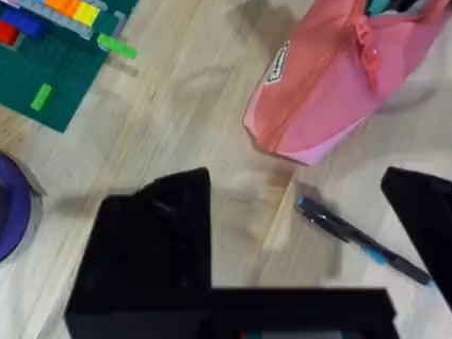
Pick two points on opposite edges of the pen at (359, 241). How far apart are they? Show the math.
Actual size ≈ 13.1 cm
Edge pixels: (297, 201), (426, 284)
Size in pixels = √((426 - 297)² + (284 - 201)²) = 153 px
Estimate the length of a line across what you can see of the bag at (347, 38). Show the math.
Actual size ≈ 10.1 cm
Edge pixels: (308, 10), (404, 80)
Size in pixels = √((404 - 308)² + (80 - 10)²) = 119 px
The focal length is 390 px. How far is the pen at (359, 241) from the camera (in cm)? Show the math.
Depth = focal length × actual size / size in pixels = 390 × 13.1 / 153 = 33.4 cm
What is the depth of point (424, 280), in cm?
33.5
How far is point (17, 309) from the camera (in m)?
0.316
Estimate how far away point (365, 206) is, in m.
0.352
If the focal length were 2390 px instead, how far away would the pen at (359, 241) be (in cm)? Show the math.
Depth = focal length × actual size / size in pixels = 2390 × 13.1 / 153 = 204.6 cm
